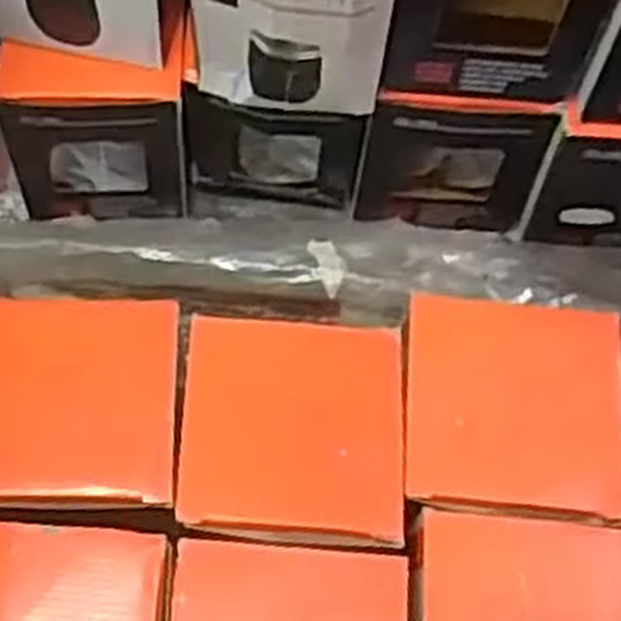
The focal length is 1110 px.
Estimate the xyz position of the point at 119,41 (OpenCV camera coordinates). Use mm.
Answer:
(-88, -124, 503)

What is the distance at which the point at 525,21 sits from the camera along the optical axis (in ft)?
1.751

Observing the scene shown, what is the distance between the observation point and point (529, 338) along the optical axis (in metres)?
0.478

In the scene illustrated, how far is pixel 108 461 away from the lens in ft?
1.444

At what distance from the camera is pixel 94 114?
0.527 m

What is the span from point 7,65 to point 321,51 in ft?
0.507

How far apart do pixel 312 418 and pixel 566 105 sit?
19.9cm

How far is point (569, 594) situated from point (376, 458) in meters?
0.088

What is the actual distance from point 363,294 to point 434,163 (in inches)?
4.24

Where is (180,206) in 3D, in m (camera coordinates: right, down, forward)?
(-0.073, -0.058, 0.613)

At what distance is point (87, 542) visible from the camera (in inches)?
16.64

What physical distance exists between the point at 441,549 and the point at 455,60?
0.220 meters

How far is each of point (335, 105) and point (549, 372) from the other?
0.498 feet

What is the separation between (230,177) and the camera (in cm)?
61.7

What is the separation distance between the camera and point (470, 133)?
0.559m

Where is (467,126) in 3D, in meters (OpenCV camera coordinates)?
(0.076, -0.091, 0.552)

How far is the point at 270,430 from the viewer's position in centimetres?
45.3

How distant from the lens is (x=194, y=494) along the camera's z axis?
17.23 inches
